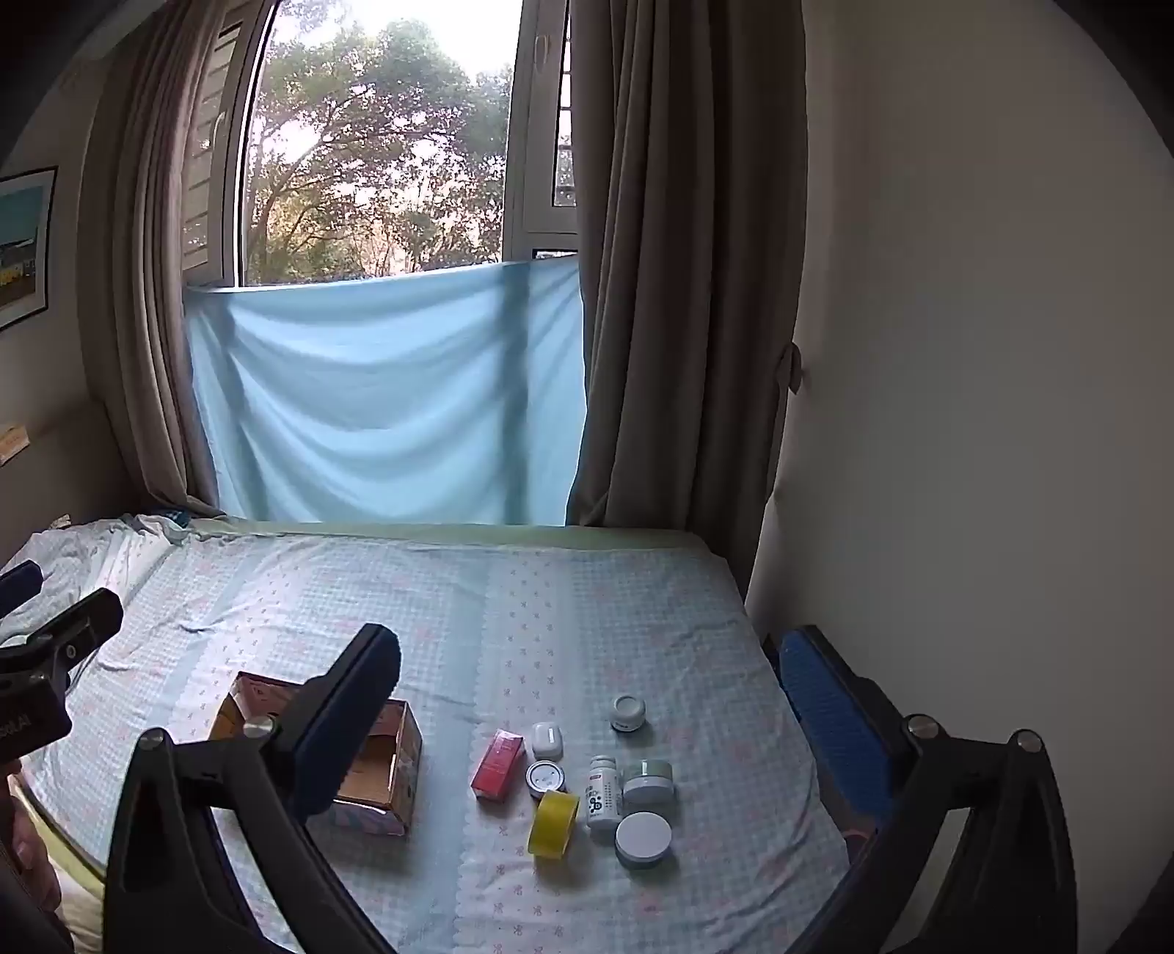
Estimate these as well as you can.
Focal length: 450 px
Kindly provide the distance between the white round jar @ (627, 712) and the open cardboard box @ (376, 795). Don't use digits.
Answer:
Three hundred ninety-nine millimetres.
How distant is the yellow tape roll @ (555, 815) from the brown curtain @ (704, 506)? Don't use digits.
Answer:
Eight hundred fifty-six millimetres.
